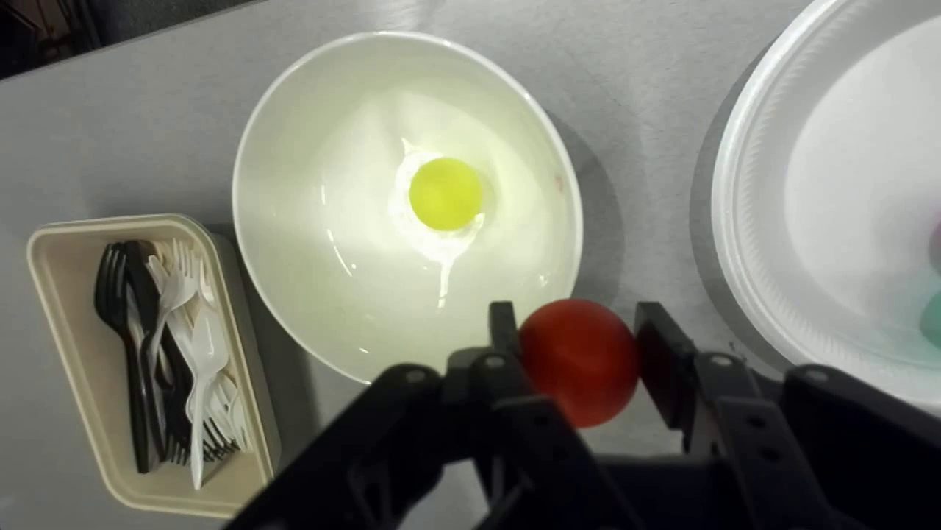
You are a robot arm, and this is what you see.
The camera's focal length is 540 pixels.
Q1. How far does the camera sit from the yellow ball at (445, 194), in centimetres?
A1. 28.7 centimetres

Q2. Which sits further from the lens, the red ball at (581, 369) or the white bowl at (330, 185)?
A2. the white bowl

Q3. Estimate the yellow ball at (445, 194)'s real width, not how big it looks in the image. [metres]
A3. 0.040 metres

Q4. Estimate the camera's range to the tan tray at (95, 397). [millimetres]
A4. 404 millimetres

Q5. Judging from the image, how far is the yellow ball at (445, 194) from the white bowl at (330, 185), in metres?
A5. 0.079 metres

